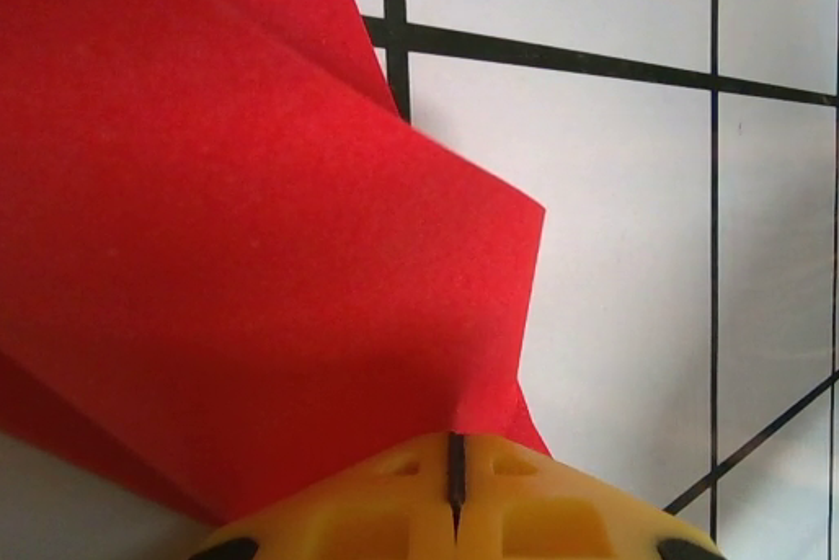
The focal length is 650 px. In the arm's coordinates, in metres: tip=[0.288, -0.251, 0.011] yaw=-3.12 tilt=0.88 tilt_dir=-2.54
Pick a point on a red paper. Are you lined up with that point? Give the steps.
Red paper: at (216, 283)
Going straight down, the gripper lands at: (434, 457)
Gap right in the picture ≈ -0.037 m
Gap up in the picture ≈ 0.030 m
Picture right, in the arm's axes = (cos(yaw), sin(yaw)) = (cos(-3.12), sin(-3.12)) = (-1.000, -0.022)
Picture up, in the arm's axes = (-sin(yaw), cos(yaw)) = (0.022, -1.000)
Move = gap right * picture right + gap up * picture up = -0.037 * (-1.000, -0.022) + 0.030 * (0.022, -1.000) = (0.038, -0.029) m
Goal = tip + move = (0.288, -0.251) + (0.038, -0.029) = (0.326, -0.280) m
Length of the move = sqrt(0.038^2 + (-0.029)^2) = 0.048 m
Lined up (within 0.02 m)? 0.048 >= 0.02, so no
